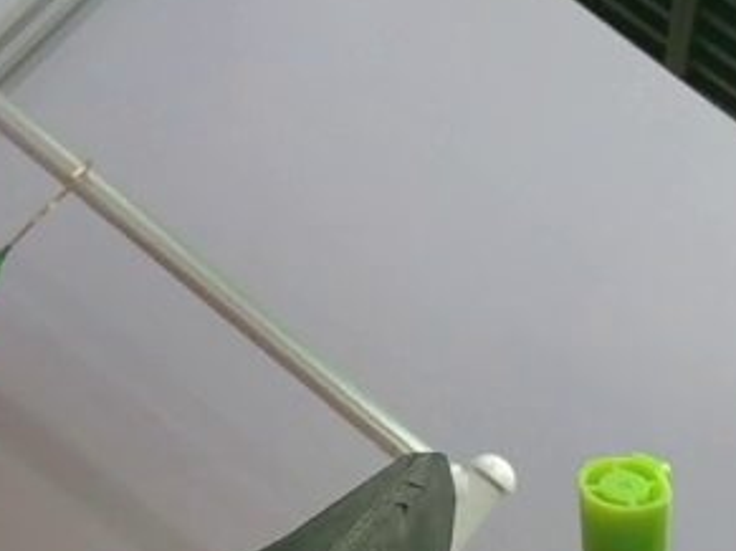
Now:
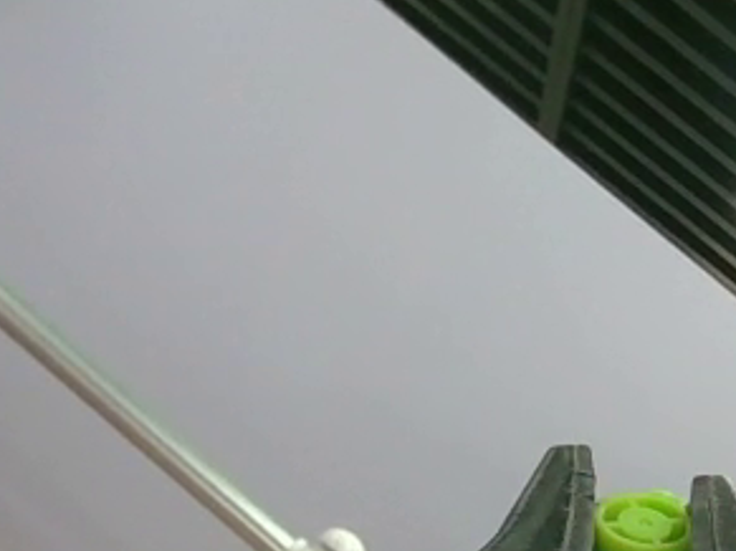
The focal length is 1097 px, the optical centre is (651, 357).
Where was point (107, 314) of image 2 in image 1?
[269, 265]
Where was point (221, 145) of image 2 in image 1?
[363, 99]
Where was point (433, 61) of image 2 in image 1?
[558, 3]
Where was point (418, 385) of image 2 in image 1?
[558, 320]
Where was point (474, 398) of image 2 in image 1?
[612, 330]
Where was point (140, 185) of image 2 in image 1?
[291, 142]
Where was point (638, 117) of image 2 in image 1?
out of view
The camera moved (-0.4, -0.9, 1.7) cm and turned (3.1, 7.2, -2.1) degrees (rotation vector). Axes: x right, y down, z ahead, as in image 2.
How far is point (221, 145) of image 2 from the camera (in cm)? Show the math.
In image 1: (363, 99)
Lens distortion: small
Corrected for the turn = (363, 99) rotated by (-3.1, -7.2, 2.1) degrees = (223, 138)
Shift in y = 138 - 145 = -7 px, too small to triangulate
Estimated depth ≈ 86.6 cm
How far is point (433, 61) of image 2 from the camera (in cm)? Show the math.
In image 1: (558, 3)
Lens distortion: small
Corrected for the turn = (558, 3) rotated by (-3.1, -7.2, 2.1) degrees = (432, 56)
Shift in y = 56 - 61 = -5 px, too small to triangulate
Estimated depth ≈ 91.3 cm
